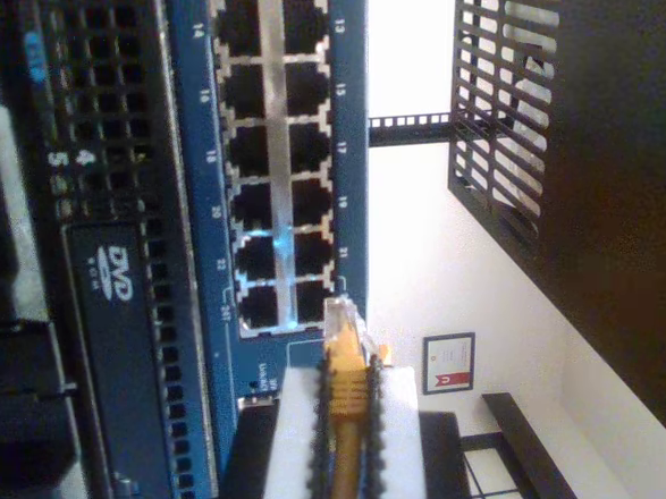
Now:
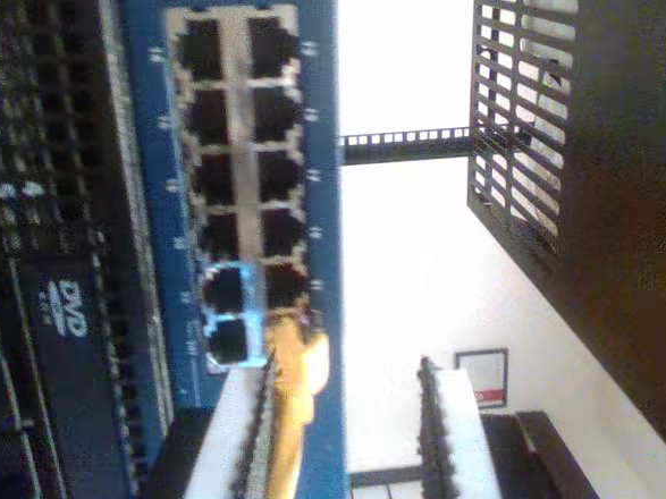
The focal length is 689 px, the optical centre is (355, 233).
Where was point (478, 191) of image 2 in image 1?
[459, 174]
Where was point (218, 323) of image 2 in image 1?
[249, 289]
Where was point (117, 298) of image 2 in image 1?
[161, 264]
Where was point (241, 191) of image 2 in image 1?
[274, 162]
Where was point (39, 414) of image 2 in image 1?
[83, 378]
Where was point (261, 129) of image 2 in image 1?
[294, 103]
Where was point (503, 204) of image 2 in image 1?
[485, 187]
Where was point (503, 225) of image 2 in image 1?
[485, 207]
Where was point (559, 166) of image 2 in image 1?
[543, 148]
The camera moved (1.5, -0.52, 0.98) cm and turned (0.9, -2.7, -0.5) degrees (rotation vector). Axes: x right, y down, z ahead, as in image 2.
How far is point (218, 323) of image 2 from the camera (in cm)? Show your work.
Same point in image 1: (249, 289)
Lens distortion: small
Corrected for the turn = (249, 289) rotated by (-0.9, 2.7, 0.5) degrees = (281, 299)
Shift in x = 281 − 218 = 63 px
Pixels from centre = 281 − 355 = -74 px
Depth = (focal length × move right − pixels from centre × move ahead) ÷ shift = (689 × 1.5 − (-74) × 0.98) ÷ 63 = (1033.5 − (-72.52)) ÷ 63 = 1106.02 ÷ 63 = 17.6 cm
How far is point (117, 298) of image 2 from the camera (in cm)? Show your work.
Same point in image 1: (161, 264)
Lens distortion: small
Corrected for the turn = (161, 264) rotated by (-0.9, 2.7, 0.5) degrees = (195, 273)
Shift in x = 195 − 117 = 78 px
Pixels from centre = 195 − 355 = -160 px
Depth = (focal length × move right − pixels from centre × move ahead) ÷ shift = (689 × 1.5 − (-160) × 0.98) ÷ 78 = (1033.5 − (-156.8)) ÷ 78 = 1190.3 ÷ 78 = 15.3 cm
